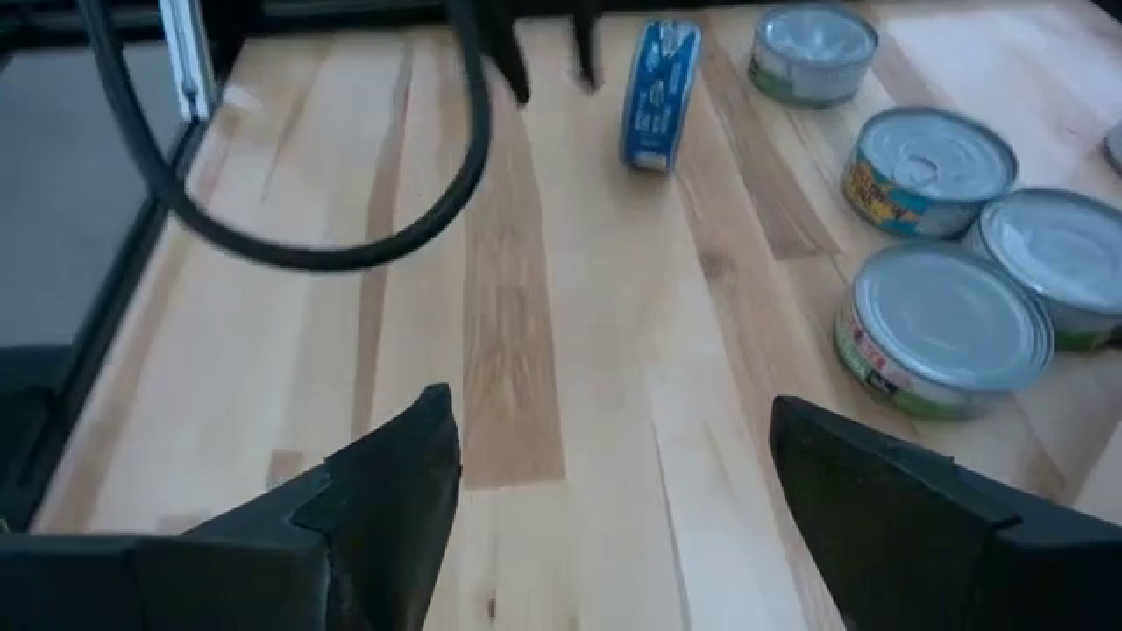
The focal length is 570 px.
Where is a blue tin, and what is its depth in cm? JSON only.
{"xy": [661, 92], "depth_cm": 32.5}
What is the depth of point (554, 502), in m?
0.25
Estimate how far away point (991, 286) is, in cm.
27.4
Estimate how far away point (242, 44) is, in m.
0.48
